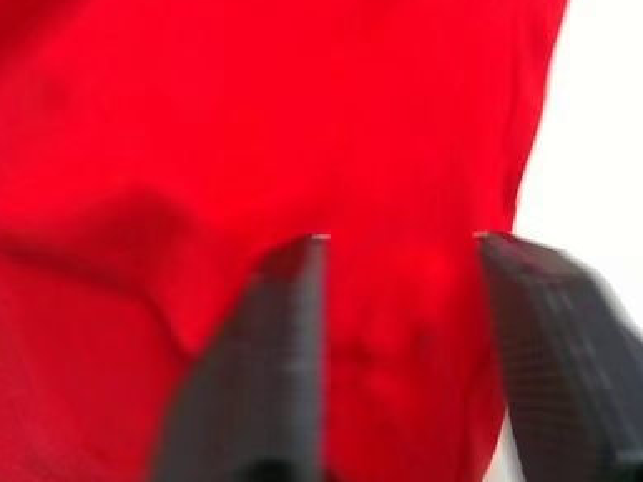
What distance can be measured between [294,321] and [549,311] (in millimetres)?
28

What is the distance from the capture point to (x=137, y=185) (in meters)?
0.104

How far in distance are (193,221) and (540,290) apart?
0.183 feet

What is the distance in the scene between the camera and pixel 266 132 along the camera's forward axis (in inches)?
4.46

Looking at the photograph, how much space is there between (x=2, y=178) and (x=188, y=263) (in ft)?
0.104

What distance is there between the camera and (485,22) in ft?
0.395

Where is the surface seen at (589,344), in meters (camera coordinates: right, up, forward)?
(0.027, -0.011, 0.067)

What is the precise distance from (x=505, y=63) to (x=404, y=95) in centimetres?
2.1

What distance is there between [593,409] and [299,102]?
74 mm

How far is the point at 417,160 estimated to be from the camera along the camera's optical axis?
11.3 cm

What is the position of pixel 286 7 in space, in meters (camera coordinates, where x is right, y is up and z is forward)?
(-0.007, 0.044, 0.120)

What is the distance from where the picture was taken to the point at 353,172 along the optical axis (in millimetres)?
113

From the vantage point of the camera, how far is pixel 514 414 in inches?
3.27

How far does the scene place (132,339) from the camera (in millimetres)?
103

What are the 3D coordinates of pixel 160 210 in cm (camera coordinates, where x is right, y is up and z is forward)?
(-2.6, 0.5, 10.4)

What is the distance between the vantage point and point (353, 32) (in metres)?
0.120

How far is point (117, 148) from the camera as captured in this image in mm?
105

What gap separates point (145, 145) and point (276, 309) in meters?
0.048
